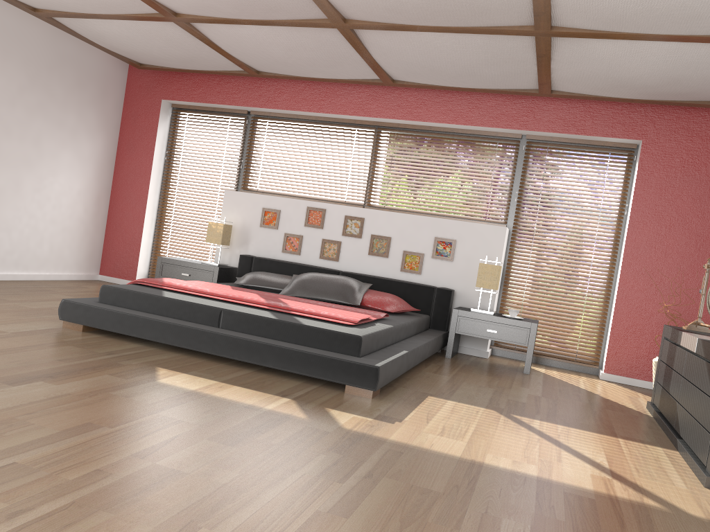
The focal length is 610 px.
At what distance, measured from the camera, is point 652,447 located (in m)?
3.25

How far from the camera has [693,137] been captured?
5.18m

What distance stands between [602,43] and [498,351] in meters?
2.92

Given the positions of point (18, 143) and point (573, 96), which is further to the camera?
point (18, 143)

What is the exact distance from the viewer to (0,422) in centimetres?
218

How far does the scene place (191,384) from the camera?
3.11 meters

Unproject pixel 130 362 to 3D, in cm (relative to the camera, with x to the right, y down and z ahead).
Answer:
(-122, 53, 336)

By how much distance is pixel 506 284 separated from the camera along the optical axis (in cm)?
584

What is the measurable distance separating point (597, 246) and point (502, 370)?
152 cm

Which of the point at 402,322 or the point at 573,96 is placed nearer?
the point at 402,322

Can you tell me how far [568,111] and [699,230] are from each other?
1495 mm

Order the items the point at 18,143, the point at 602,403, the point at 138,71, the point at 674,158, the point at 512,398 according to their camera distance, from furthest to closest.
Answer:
the point at 138,71 > the point at 18,143 > the point at 674,158 > the point at 602,403 > the point at 512,398

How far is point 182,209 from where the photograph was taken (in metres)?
6.87

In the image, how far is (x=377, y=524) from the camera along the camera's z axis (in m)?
1.84

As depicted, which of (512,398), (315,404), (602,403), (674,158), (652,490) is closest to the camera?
(652,490)

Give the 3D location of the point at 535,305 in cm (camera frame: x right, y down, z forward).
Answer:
(168, 36, 572)

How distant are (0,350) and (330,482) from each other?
2.08 m

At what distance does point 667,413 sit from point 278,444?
2590mm

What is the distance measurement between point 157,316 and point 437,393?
71.9 inches

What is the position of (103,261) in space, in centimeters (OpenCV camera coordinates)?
(-285, -5, 698)

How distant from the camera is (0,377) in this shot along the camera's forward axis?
2.72 metres

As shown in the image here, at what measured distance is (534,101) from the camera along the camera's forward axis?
5.58 metres

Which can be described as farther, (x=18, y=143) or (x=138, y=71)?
(x=138, y=71)
